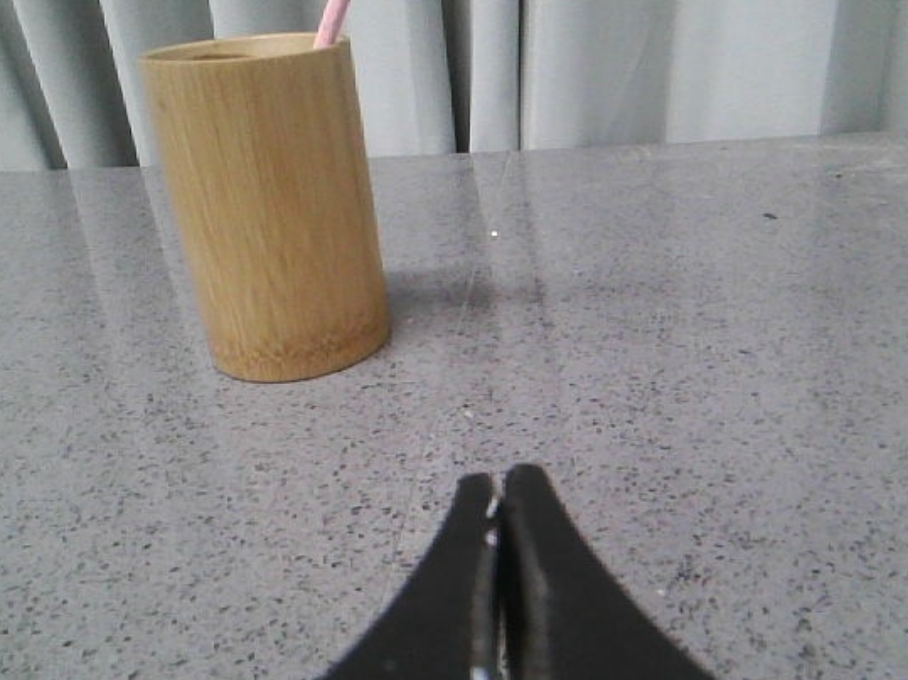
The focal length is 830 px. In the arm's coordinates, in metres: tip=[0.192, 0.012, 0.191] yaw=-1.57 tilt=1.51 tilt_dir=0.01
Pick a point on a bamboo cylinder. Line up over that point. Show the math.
Bamboo cylinder: at (268, 202)
Where the gripper would land: below the image
Error right in the image: about -0.089 m
Error up in the image: about 0.199 m
Image right, in the arm's axes = (cos(yaw), sin(yaw)) = (cos(-1.57), sin(-1.57)) = (0.001, -1.000)
Image up, in the arm's axes = (-sin(yaw), cos(yaw)) = (1.000, 0.001)
Move = error right * image right + error up * image up = -0.089 * (0.001, -1.000) + 0.199 * (1.000, 0.001) = (0.199, 0.089) m
Goal = tip + move = (0.192, 0.012) + (0.199, 0.089) = (0.391, 0.101) m
Length of the move = sqrt(0.199^2 + 0.089^2) = 0.218 m
Already lined up (within 0.02 m)? 0.218 >= 0.02, so no
